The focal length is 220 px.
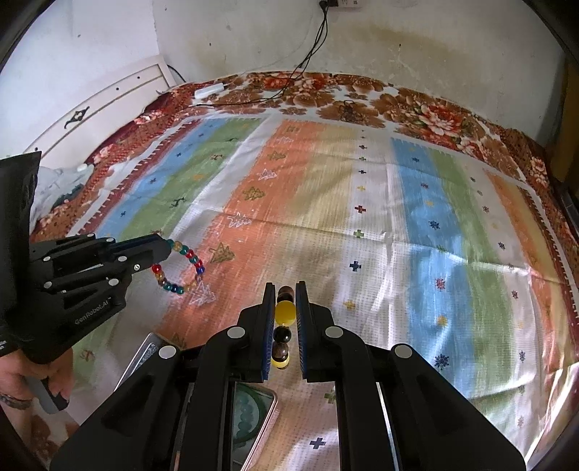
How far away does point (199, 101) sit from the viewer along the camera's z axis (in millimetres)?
785

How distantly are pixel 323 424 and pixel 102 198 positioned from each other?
2.169 ft

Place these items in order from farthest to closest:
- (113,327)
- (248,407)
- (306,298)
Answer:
(113,327) > (248,407) > (306,298)

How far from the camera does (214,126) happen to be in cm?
61.7

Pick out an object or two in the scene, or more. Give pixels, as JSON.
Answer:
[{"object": "multicoloured glass-bead bracelet", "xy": [181, 270]}, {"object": "pink-rimmed tin", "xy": [266, 420]}]

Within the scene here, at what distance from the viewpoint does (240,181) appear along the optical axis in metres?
0.430

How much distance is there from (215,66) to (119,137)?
1.970ft

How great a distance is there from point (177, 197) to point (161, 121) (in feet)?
1.828

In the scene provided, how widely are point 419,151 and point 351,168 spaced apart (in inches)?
9.91

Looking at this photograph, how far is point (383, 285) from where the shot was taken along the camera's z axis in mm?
277

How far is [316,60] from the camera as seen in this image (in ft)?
2.397

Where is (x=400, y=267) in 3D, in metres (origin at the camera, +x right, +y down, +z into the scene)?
(0.161, 0.043, 0.292)

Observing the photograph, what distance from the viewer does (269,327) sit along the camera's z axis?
0.086m

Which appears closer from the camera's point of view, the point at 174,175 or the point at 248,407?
the point at 248,407

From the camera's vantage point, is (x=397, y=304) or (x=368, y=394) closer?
(x=368, y=394)

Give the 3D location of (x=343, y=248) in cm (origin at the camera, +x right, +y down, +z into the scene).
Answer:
(8.0, 1.6, 31.7)

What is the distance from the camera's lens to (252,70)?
2.737 feet

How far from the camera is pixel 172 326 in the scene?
0.809ft
